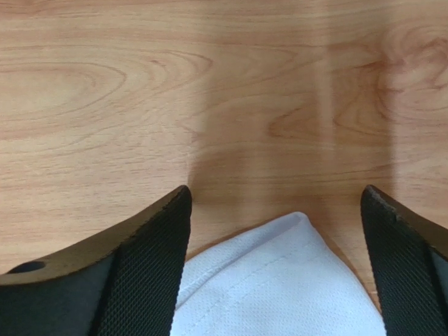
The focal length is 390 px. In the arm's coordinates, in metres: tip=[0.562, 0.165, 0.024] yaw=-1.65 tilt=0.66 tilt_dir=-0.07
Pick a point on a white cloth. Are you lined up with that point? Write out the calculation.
White cloth: pixel (275, 305)
Going straight down, the gripper lands at: (277, 188)
Gap right in the picture ~ -0.002 m
Gap up in the picture ~ -0.052 m
Picture right, in the arm's axes = (cos(yaw), sin(yaw)) = (cos(-1.65), sin(-1.65)) = (-0.079, -0.997)
Picture up, in the arm's axes = (-sin(yaw), cos(yaw)) = (0.997, -0.079)
Move = gap right * picture right + gap up * picture up = -0.002 * (-0.079, -0.997) + (-0.052) * (0.997, -0.079) = (-0.052, 0.006) m
New position = tip + move = (0.562, 0.165) + (-0.052, 0.006) = (0.510, 0.171) m
Distance to move = sqrt((-0.052)**2 + 0.006**2) = 0.052 m
Lined up (within 0.02 m)? 0.052 >= 0.02, so no
